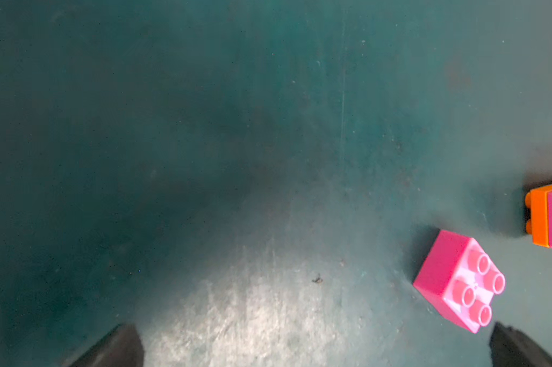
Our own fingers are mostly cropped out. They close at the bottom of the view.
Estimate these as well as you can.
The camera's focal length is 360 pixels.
The axial distance from the jaws to the small magenta brick at column 458, row 281 is 2.3 inches.
For alignment with the small magenta brick at column 458, row 281, the direction of travel is right.
